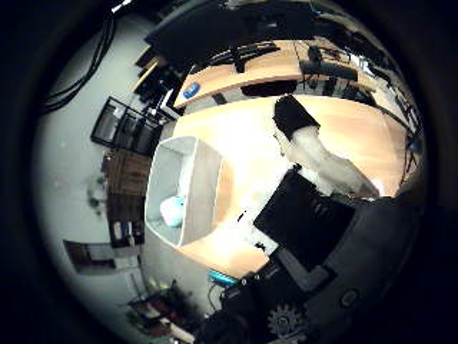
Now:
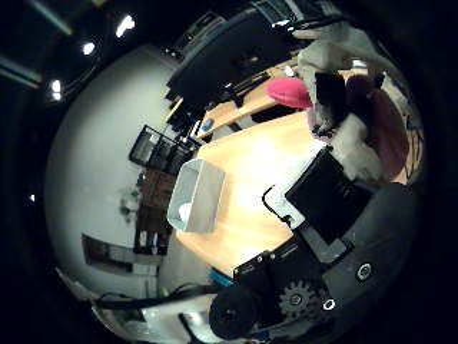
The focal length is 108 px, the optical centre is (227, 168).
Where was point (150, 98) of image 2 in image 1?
[117, 65]
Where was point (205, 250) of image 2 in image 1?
[202, 252]
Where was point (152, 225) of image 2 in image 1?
[124, 214]
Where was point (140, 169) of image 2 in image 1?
[104, 151]
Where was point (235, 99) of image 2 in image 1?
[236, 62]
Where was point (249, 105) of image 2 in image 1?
[252, 72]
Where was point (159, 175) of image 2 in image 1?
[125, 155]
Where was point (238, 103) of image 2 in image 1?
[238, 68]
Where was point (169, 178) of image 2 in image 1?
[136, 158]
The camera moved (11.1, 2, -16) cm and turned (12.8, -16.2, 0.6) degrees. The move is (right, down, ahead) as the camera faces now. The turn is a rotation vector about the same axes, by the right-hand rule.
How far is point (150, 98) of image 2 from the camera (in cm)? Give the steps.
In image 1: (117, 65)
Lens distortion: too large to triangulate
Depth ≈ 251.8 cm
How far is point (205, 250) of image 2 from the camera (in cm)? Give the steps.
In image 1: (202, 252)
Lens distortion: too large to triangulate
Depth ≈ 47.1 cm
